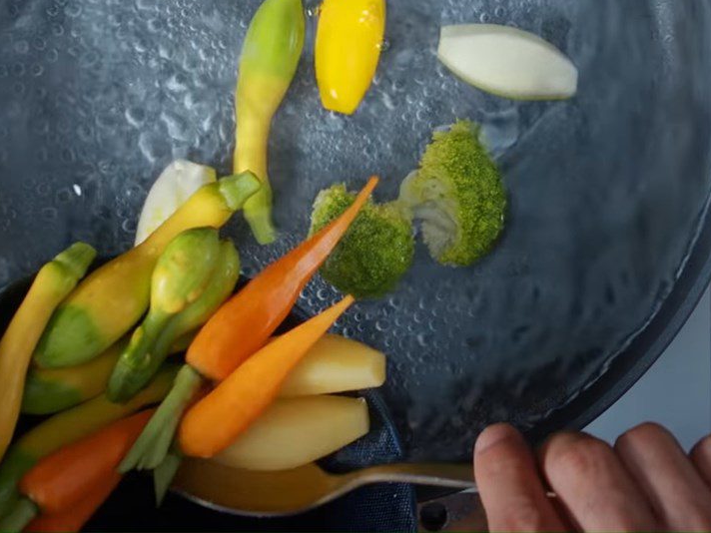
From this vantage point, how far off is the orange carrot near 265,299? approximately 45.1 cm
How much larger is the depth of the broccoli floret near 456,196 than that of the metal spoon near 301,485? approximately 6.9 cm
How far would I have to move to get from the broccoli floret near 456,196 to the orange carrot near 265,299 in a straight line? approximately 10.0 cm
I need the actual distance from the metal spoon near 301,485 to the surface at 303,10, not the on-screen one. approximately 17.2 cm
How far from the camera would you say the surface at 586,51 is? approximately 53.8 cm
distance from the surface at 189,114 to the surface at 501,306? approximately 13.5 cm
